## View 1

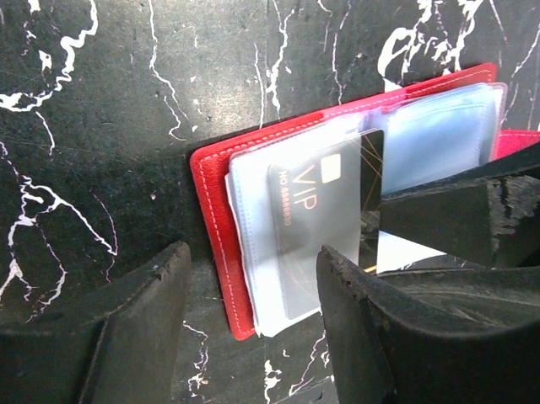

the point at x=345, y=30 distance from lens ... 5.6 in
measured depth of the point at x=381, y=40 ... 5.9 in
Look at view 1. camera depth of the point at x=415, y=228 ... 6.8 in
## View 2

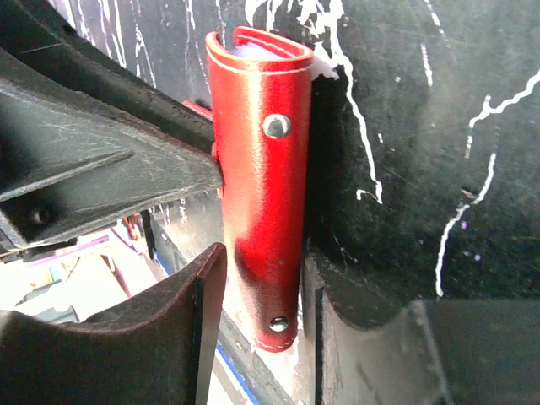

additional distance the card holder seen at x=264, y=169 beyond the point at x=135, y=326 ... 1.9 in
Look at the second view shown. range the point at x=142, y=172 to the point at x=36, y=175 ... 1.5 in
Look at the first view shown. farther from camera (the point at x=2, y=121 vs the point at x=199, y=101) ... the point at x=199, y=101
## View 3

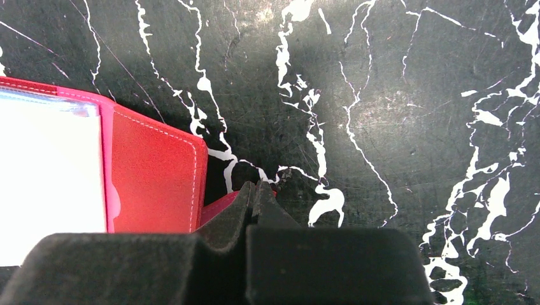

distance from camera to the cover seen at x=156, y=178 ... 4.8 in
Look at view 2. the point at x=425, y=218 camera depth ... 3.9 in
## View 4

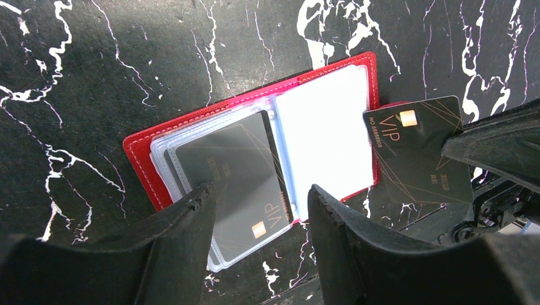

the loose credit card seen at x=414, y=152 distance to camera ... 7.2 in
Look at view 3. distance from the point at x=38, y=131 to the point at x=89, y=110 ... 1.1 in
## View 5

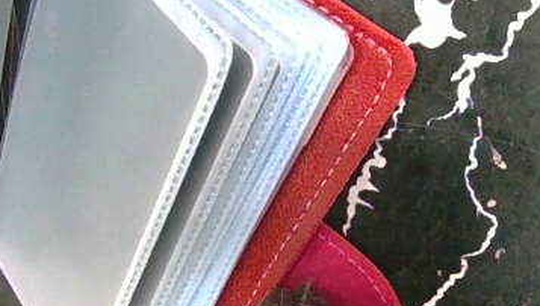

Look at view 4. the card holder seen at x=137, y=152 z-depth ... 5.5 in
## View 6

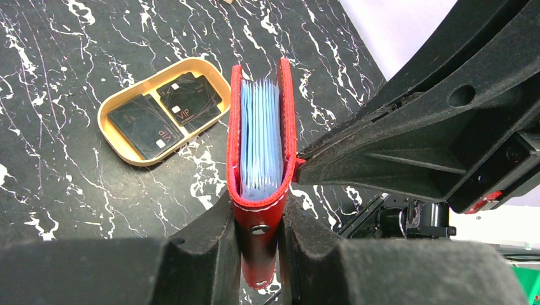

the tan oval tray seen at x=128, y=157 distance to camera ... 13.7 in
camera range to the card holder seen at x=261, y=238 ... 3.9 in
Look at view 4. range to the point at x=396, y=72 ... 7.6 in
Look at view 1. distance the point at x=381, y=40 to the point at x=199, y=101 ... 3.2 in
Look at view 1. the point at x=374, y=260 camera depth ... 7.5 in
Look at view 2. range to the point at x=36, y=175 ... 5.4 in
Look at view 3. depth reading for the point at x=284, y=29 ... 4.9 in
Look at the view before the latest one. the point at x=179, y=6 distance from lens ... 4.3 in
